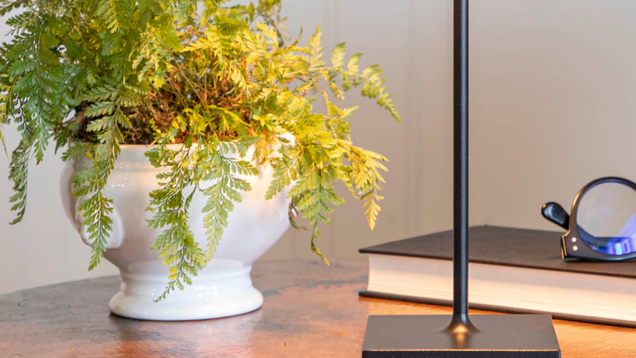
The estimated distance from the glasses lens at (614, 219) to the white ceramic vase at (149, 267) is 261 millimeters.
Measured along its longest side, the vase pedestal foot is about 83 millimeters.
